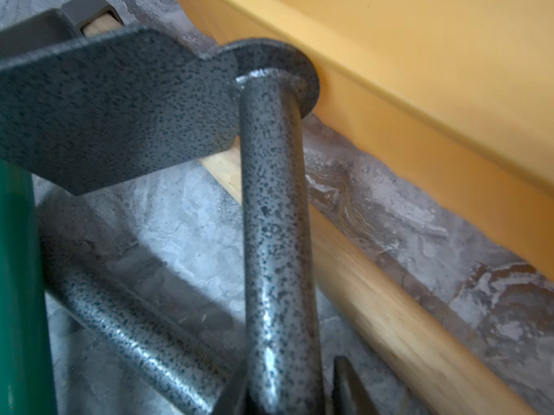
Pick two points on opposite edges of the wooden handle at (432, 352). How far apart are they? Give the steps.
Physical span ~ 2.3 cm
Opposite edges: (405, 383), (450, 334)
Span in pixels = sqrt((450 - 405)**2 + (383 - 334)**2) = 67 px
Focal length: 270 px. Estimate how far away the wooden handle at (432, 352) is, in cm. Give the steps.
Depth = focal length * physical span / span in pixels = 270 * 2.3 / 67 = 9.3 cm
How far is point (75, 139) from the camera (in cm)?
10.8
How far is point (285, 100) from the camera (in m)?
0.100
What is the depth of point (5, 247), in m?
0.119
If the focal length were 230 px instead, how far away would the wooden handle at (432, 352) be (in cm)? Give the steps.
Depth = focal length * physical span / span in pixels = 230 * 2.3 / 67 = 7.9 cm
